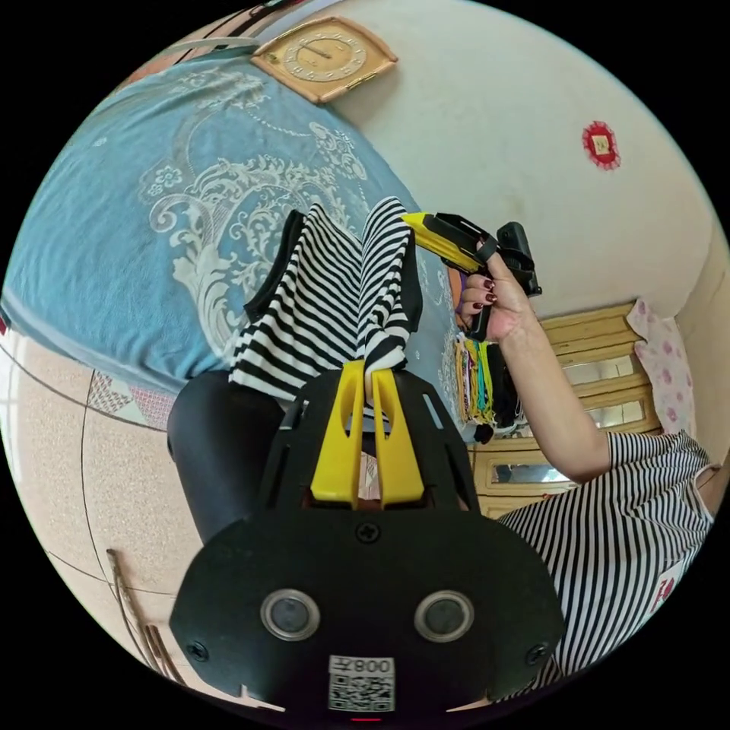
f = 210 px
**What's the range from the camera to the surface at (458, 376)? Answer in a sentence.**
That's 156.8 cm.

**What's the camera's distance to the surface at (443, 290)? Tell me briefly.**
168.7 cm from the camera.

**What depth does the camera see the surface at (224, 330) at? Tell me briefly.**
Approximately 33.8 cm.

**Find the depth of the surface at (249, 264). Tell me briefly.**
Roughly 40.4 cm from the viewpoint.

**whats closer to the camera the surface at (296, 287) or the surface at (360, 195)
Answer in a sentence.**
That's the surface at (296, 287).

